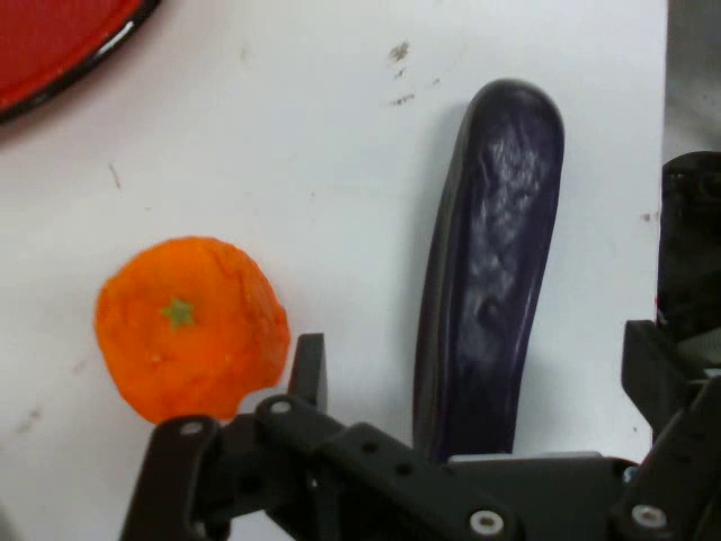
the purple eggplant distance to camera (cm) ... 23
